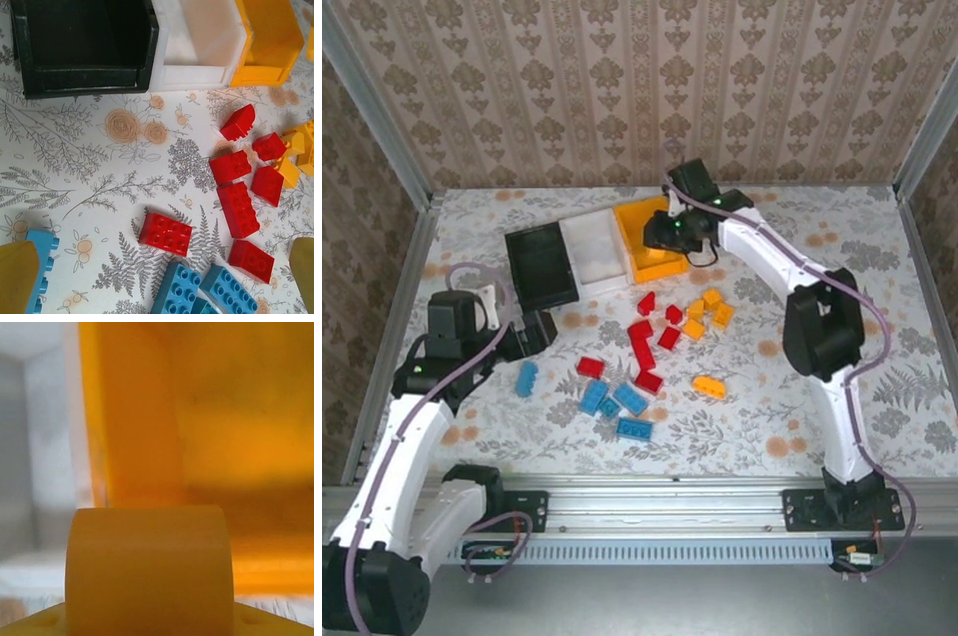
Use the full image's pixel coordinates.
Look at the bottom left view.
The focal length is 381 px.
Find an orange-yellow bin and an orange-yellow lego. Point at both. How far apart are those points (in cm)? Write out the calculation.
Orange-yellow bin: pixel (269, 389), depth ≈ 19.9 cm
Orange-yellow lego: pixel (148, 573), depth ≈ 7.2 cm
Gap in the image plane ≈ 9.1 cm
Depth gap = 19.9 - 7.2 = 12.7 cm
Distance = √(gap in the image plane² + depth gap²) = √(9.1² + 12.7²) = 15.6 cm
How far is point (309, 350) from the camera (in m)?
0.191
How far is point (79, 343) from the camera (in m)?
0.167
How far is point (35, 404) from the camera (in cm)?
28.0
